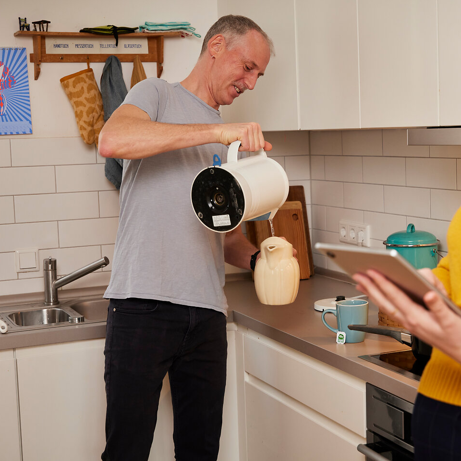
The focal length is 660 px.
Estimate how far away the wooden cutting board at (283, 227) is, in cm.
275.8
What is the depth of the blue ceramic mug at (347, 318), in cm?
181.5
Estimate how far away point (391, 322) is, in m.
1.990
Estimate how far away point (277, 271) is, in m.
1.942
